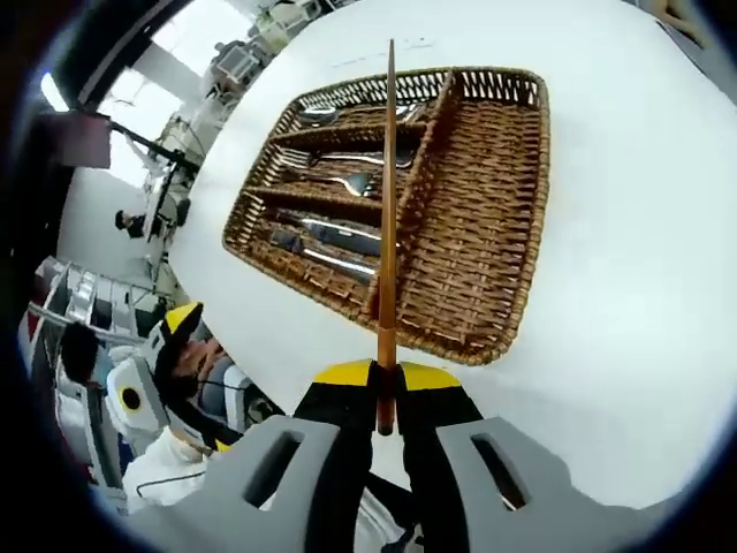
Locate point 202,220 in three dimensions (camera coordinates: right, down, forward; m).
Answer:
(-0.441, -0.088, 0.473)

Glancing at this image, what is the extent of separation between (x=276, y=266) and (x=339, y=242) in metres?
0.096

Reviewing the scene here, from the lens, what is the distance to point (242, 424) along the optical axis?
0.410 m

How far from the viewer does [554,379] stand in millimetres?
133

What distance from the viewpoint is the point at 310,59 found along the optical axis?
0.469 m

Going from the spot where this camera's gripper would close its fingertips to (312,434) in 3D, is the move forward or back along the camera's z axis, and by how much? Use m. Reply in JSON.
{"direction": "back", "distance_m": 0.072}

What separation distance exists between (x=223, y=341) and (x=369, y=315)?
0.307 m

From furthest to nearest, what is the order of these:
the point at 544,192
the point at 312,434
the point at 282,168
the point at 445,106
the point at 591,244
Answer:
the point at 282,168 → the point at 445,106 → the point at 591,244 → the point at 544,192 → the point at 312,434

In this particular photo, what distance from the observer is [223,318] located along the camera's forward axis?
1.069 feet

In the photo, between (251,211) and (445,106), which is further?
(251,211)

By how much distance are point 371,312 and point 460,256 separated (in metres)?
0.082

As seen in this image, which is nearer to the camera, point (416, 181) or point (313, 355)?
point (416, 181)

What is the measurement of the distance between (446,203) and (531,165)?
8.6 cm

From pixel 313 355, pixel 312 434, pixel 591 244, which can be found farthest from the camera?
pixel 313 355

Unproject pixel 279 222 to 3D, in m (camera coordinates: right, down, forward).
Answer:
(-0.135, -0.044, 0.296)

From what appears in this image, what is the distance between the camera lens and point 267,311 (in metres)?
0.278

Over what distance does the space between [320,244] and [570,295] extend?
238mm

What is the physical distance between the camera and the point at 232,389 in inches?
16.04

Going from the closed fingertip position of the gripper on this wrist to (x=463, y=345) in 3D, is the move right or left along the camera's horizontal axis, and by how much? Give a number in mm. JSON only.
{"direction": "right", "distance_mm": 48}

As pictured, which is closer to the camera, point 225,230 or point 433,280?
point 433,280

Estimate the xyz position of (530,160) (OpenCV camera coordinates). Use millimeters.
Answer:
(128, -83, 172)

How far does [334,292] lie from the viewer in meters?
0.231

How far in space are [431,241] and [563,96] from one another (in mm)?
235

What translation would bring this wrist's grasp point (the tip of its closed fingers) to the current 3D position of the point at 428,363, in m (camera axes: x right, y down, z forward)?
(0.026, 0.031, 0.054)

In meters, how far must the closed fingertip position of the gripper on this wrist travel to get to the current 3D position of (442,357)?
0.023

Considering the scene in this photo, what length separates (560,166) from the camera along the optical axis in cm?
16.5

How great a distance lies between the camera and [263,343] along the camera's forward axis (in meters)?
0.271
